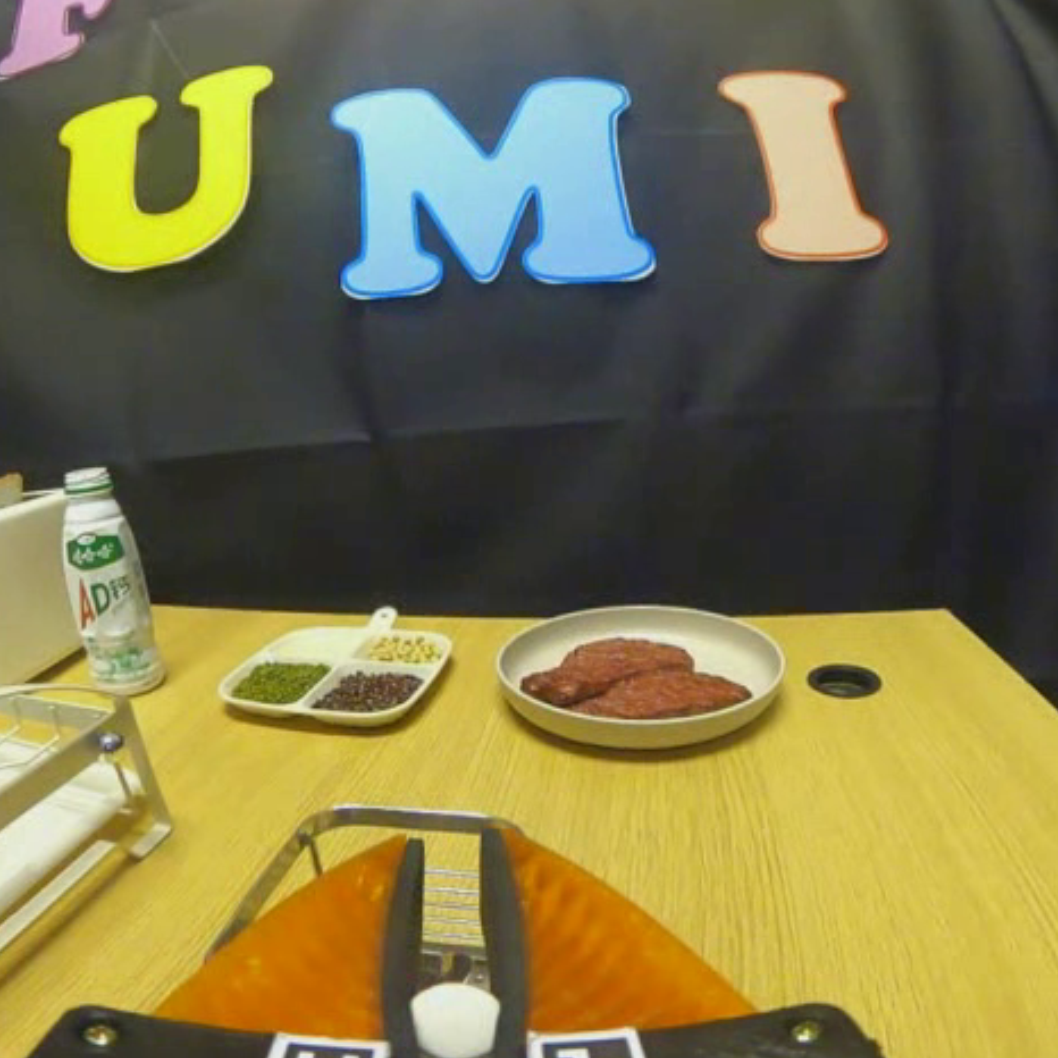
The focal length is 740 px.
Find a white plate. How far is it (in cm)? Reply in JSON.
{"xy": [729, 648], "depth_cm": 54.8}
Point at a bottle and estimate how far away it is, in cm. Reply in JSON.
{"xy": [94, 534], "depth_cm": 50.5}
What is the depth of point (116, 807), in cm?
33.9
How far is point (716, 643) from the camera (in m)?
0.56
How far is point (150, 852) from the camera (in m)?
0.34
